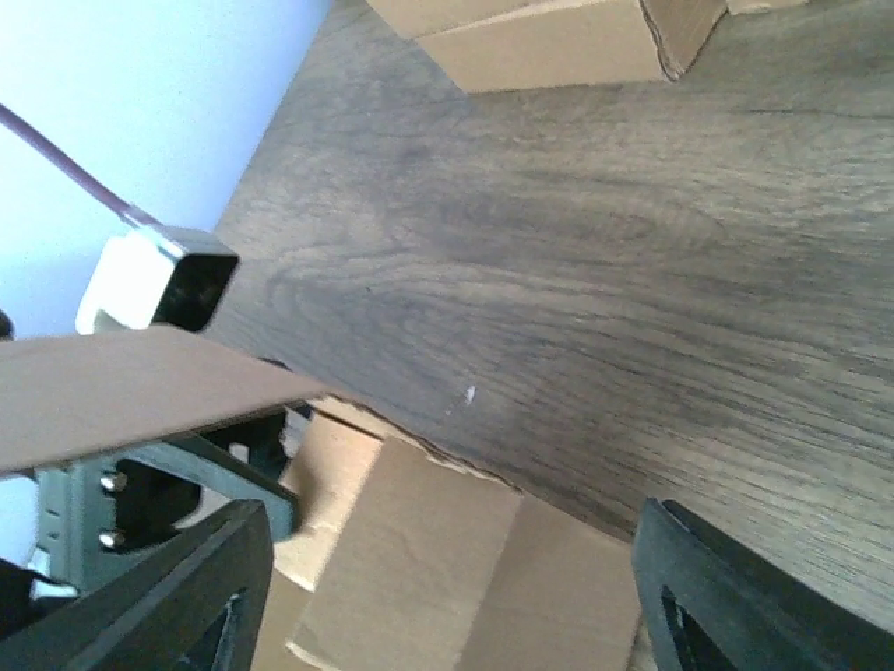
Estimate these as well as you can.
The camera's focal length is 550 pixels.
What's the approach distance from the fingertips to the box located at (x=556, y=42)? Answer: Around 29.2 centimetres.
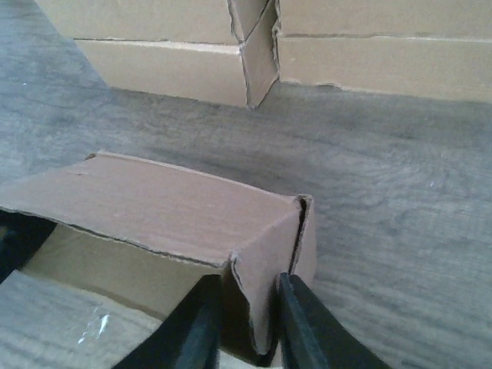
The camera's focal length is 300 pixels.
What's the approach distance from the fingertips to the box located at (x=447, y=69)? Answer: Around 16.9 centimetres.
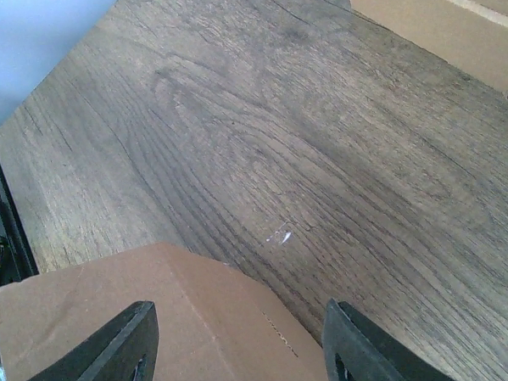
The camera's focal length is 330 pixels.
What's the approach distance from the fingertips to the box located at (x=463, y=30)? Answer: Around 21.3 centimetres.
